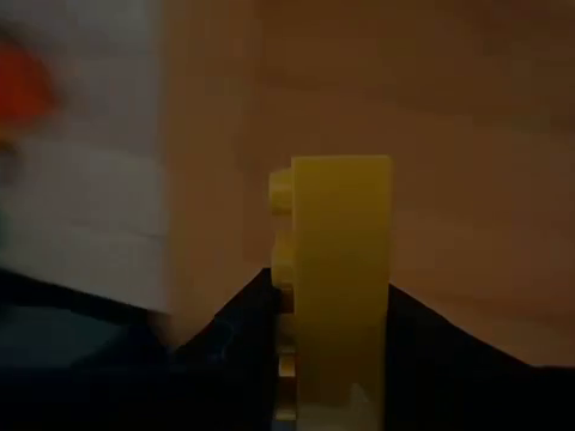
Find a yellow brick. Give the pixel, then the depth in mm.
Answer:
[342,241], 77 mm

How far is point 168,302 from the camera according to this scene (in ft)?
0.813

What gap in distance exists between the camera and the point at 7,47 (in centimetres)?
18.7

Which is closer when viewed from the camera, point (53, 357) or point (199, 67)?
point (199, 67)

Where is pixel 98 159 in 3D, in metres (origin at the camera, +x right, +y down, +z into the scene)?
(-0.105, -0.031, 0.215)

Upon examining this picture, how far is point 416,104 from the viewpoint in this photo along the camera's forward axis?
0.169 meters

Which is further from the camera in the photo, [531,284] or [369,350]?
[531,284]

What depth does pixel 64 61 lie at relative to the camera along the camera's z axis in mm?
196

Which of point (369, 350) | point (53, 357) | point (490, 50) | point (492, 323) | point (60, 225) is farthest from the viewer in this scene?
point (53, 357)

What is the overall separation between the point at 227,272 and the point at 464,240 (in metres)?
0.129

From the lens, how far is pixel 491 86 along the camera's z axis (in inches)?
6.30

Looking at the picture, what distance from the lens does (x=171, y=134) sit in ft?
0.655

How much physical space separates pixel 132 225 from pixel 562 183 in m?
0.220

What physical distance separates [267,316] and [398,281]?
0.143 metres

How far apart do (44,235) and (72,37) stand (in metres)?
0.126

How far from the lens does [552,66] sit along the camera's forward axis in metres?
0.153

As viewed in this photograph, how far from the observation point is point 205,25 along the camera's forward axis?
174mm

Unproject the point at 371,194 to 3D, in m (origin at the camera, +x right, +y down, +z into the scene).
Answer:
(0.016, -0.004, 0.076)
